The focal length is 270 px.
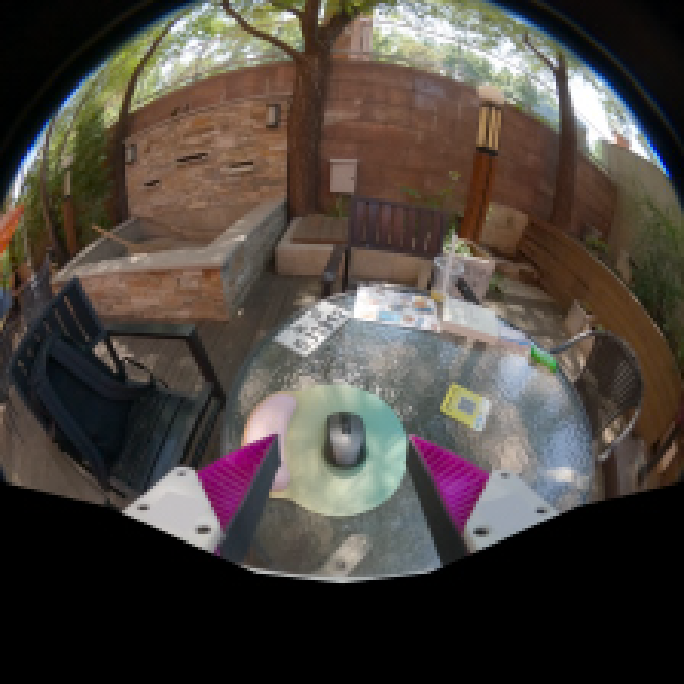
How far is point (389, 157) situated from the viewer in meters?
2.69

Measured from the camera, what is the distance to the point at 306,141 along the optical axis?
2.32m

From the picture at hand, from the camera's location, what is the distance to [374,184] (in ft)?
9.65

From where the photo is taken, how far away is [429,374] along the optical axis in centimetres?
50.4

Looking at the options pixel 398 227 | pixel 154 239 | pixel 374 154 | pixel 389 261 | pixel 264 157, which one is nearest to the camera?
pixel 398 227

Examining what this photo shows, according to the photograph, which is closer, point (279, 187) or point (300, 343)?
point (300, 343)

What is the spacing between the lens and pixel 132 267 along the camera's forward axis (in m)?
1.44

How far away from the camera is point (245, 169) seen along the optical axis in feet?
8.45

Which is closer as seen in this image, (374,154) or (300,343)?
(300,343)

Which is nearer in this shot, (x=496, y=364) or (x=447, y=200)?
(x=496, y=364)

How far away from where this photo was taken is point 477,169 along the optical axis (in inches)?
67.09

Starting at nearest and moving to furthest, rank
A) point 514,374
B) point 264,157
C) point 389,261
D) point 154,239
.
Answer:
point 514,374
point 389,261
point 264,157
point 154,239

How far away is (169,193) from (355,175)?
2526 millimetres

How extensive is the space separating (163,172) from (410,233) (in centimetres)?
349.1

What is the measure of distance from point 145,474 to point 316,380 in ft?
1.97

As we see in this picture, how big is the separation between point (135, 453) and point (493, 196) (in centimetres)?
422.8

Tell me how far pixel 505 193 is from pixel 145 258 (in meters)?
4.22

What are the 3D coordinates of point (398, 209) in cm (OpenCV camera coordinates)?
(27.1, -63.7, 116.2)

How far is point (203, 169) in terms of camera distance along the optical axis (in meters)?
2.49

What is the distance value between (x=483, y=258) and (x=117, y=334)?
225.0 centimetres

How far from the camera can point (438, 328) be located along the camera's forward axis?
2.014 feet

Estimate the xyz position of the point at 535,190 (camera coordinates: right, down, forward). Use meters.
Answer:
(2.858, -2.218, 2.629)

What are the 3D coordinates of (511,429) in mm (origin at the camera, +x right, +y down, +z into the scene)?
(316, 165, 406)
